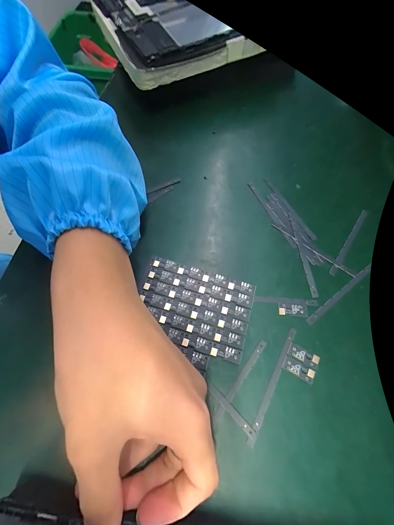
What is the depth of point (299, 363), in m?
0.189
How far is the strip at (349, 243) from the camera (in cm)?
24.2
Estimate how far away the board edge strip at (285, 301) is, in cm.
21.2
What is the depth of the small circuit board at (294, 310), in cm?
20.9
